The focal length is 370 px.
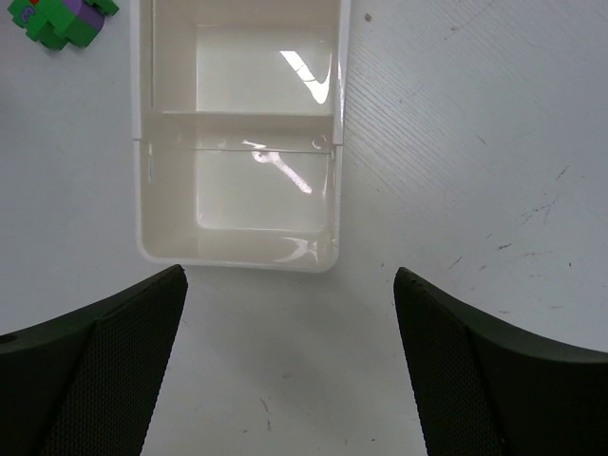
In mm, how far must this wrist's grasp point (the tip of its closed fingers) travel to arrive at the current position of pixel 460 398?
79

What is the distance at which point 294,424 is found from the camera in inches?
14.62

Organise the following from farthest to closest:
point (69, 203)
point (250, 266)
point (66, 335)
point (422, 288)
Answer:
1. point (69, 203)
2. point (250, 266)
3. point (422, 288)
4. point (66, 335)

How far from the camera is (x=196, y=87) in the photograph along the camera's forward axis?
335 mm

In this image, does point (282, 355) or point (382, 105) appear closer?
point (382, 105)

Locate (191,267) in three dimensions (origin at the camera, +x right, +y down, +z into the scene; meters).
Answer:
(-0.109, 0.033, 0.360)

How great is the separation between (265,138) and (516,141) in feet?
0.72

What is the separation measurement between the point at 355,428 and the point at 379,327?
10.8cm

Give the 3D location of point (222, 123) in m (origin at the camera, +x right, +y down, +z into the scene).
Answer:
(-0.069, -0.092, 0.313)

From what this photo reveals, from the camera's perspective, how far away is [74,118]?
0.35 metres

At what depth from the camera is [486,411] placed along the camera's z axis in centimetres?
7.4

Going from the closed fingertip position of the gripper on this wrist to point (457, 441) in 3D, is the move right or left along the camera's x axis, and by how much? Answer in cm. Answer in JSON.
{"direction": "right", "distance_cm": 4.3}

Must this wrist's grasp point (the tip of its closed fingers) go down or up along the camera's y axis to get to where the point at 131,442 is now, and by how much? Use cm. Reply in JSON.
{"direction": "down", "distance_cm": 4.3}

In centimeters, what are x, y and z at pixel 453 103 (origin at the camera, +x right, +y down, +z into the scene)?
(13.0, -11.4, 32.3)

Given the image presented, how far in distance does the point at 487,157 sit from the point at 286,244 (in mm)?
193

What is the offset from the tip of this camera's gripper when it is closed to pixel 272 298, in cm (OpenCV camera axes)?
(-2.4, 4.6, 20.8)

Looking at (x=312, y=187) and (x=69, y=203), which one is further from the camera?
(x=69, y=203)

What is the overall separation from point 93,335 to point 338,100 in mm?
203

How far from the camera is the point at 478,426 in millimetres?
78

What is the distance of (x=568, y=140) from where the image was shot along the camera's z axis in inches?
12.57

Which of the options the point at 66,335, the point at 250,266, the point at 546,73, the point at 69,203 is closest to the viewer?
the point at 66,335

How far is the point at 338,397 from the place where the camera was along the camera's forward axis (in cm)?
36.4

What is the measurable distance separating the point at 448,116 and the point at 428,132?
2.2cm

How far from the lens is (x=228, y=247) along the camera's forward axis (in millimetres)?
303

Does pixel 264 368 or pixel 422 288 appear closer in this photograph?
pixel 422 288

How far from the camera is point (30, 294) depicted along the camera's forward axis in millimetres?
377

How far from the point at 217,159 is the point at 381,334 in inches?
8.88
